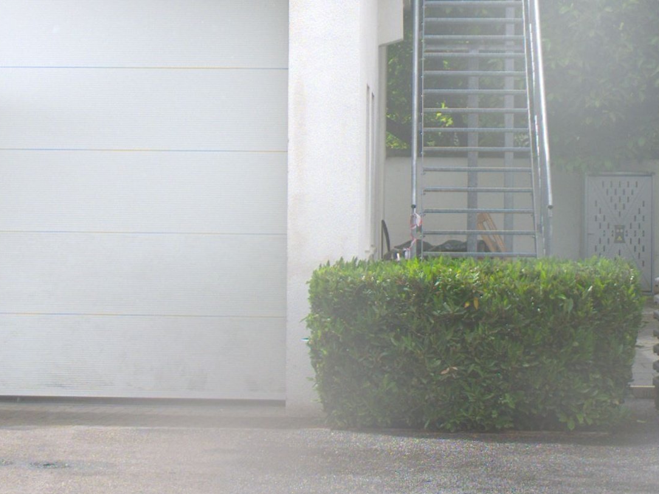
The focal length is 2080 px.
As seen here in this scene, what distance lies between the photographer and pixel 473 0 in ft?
83.2

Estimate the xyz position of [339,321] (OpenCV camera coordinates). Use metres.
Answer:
(0.06, 0.45, 12.83)

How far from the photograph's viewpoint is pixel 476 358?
12.7 metres

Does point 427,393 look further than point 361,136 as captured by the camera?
No

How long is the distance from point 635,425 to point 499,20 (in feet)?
43.1

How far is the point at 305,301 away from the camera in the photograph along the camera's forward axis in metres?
14.7

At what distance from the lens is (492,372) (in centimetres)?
1266

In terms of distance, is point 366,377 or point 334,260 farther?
point 334,260

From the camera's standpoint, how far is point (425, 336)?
12759 mm

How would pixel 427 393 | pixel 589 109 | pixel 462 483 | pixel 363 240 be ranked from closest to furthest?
pixel 462 483 < pixel 427 393 < pixel 363 240 < pixel 589 109

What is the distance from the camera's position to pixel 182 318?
50.9 ft

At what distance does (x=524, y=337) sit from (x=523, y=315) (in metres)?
0.16

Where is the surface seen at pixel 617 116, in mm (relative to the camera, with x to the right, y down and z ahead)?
(3450, -1556, 25042)

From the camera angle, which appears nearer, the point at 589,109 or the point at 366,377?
the point at 366,377

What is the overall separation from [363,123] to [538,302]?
2.56 meters

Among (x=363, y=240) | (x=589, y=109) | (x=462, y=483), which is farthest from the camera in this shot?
(x=589, y=109)

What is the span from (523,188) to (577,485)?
12.6m

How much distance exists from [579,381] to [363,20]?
3.38 m

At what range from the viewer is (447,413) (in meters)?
12.7

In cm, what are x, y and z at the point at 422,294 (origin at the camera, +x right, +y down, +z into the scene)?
(56, 29, 1268)

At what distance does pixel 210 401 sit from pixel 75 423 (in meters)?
2.17

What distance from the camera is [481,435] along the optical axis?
501 inches

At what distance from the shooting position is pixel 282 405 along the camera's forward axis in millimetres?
15438
